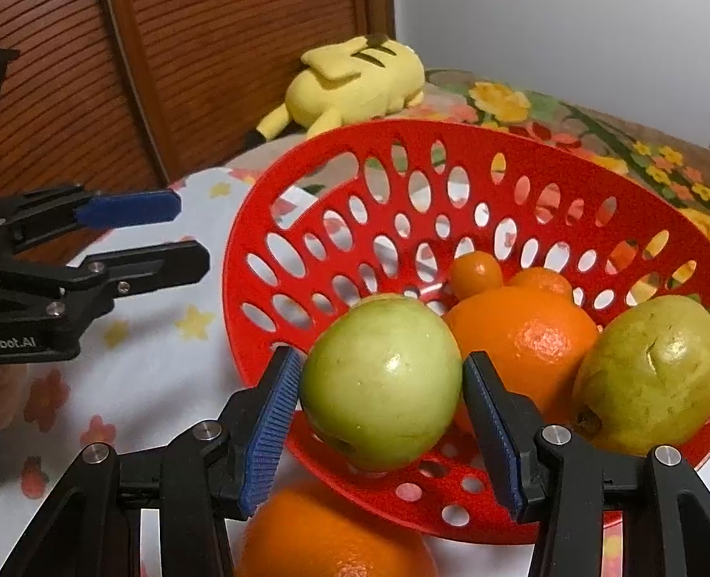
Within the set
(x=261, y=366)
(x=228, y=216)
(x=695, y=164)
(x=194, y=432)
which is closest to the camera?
(x=194, y=432)

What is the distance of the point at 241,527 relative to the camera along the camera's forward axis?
0.175 metres

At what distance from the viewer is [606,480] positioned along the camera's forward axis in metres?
0.062

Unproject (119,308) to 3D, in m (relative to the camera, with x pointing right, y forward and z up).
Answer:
(-0.197, 0.287, -0.020)

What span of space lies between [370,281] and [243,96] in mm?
754

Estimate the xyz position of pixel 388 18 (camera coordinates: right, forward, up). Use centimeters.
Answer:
(16.2, 175.1, 144.0)

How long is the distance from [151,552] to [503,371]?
0.701 ft

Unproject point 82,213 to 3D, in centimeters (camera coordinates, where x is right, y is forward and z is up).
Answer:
(-14.5, 16.9, 3.5)

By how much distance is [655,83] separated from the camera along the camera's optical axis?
1.205 meters

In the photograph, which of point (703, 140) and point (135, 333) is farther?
point (703, 140)

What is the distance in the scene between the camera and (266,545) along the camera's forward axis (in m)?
0.115

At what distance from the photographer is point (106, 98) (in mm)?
591

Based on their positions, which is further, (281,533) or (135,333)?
(135,333)

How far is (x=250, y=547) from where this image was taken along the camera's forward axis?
12.0cm

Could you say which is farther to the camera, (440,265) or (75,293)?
(440,265)

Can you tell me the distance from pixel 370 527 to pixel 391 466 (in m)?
0.033

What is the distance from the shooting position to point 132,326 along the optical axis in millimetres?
273

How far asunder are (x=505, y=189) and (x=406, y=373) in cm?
18.7

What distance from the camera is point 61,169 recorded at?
58.2 cm

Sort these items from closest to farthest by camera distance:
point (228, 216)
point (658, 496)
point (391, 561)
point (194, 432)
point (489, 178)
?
point (658, 496), point (194, 432), point (391, 561), point (489, 178), point (228, 216)

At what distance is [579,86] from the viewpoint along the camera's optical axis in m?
1.482

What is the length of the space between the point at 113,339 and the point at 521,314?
28.4 cm

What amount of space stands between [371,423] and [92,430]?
230 millimetres
